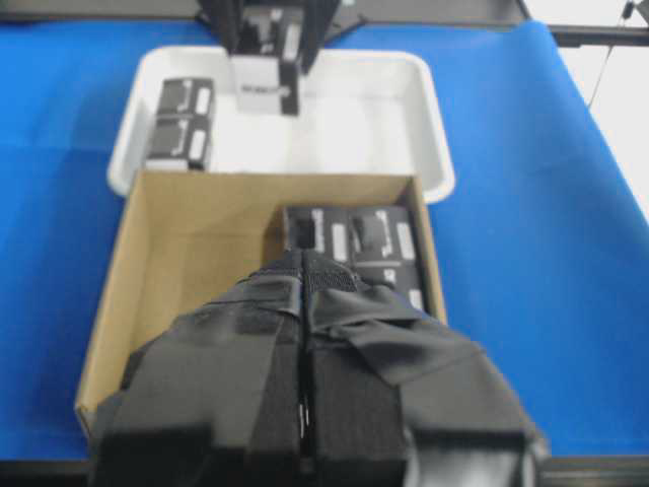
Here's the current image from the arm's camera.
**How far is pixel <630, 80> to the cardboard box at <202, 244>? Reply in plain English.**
Estimated: 586 mm.

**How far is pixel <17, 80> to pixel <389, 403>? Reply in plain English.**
Estimated: 671 mm.

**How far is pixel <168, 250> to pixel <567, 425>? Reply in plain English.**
Estimated: 326 mm.

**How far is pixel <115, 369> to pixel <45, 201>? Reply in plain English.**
Estimated: 201 mm.

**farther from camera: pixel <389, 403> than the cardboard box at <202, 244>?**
no

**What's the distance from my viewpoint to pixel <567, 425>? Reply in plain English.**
It's roughly 451 mm from the lens.

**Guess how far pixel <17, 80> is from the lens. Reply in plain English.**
Looks like 655 mm.

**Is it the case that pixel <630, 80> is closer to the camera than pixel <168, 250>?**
no

